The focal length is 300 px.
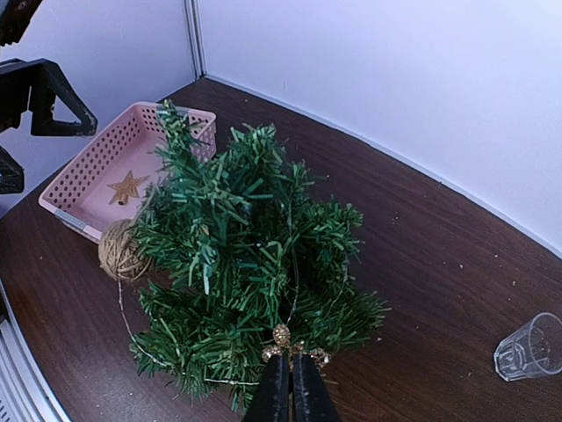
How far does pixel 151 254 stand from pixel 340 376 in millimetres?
270

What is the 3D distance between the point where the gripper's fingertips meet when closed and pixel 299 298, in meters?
0.07

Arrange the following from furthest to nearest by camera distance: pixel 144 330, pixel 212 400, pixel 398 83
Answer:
pixel 398 83 > pixel 144 330 > pixel 212 400

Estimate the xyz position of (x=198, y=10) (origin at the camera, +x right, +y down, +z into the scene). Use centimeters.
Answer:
(-23.5, -53.8, 66.5)

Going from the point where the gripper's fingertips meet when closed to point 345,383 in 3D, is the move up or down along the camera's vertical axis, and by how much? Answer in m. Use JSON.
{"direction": "down", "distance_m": 0.157}

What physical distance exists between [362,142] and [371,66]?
0.529 feet

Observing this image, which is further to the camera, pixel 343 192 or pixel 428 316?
pixel 343 192

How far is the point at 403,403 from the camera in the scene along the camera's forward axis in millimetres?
294

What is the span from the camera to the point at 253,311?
138mm

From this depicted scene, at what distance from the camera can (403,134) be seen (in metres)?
0.56

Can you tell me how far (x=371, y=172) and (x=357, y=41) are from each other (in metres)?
0.25

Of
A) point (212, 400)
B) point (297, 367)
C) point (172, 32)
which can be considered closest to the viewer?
point (297, 367)

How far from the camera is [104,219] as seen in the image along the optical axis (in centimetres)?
45.5

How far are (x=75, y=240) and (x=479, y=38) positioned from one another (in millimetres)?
754

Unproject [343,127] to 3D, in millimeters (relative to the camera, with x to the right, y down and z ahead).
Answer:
(130, -179, 637)

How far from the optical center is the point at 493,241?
1.465 ft

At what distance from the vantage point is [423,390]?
30.3 cm

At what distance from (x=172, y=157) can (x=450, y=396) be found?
0.41 m

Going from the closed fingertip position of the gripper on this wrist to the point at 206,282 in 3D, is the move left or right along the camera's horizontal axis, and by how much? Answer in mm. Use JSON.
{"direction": "left", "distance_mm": 34}

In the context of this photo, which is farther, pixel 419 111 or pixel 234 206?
pixel 419 111

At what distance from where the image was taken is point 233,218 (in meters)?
0.13

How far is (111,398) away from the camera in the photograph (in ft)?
0.93

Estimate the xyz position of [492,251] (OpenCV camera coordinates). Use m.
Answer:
(0.364, 0.074, 0.434)

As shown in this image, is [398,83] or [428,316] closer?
[428,316]

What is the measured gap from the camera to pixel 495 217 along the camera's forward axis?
0.48 m

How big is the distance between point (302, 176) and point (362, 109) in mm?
471

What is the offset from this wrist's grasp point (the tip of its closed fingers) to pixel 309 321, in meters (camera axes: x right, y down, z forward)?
(0.012, 0.008, 0.066)
